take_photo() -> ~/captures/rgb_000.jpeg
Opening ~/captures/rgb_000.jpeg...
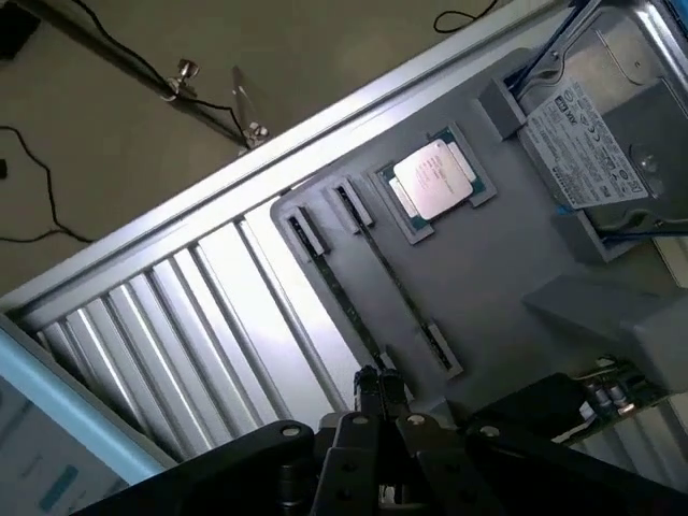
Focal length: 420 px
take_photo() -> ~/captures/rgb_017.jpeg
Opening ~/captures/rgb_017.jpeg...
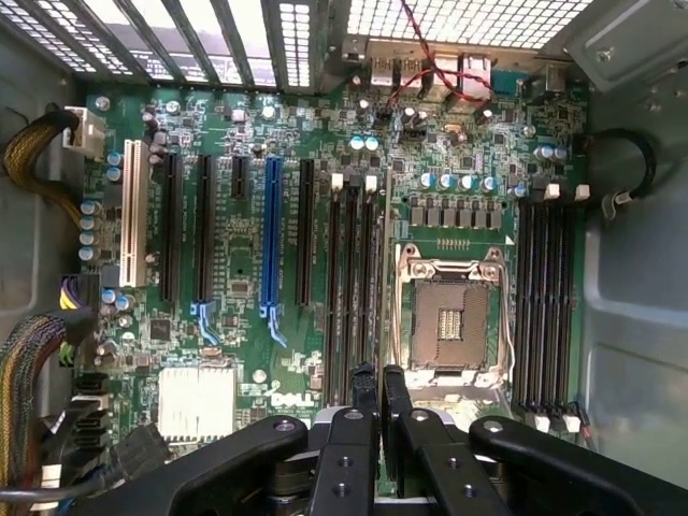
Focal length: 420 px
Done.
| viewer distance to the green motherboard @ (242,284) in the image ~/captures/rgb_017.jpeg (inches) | 10 |
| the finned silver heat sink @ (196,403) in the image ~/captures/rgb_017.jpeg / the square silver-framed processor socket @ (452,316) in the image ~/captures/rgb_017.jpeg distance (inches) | 7 |
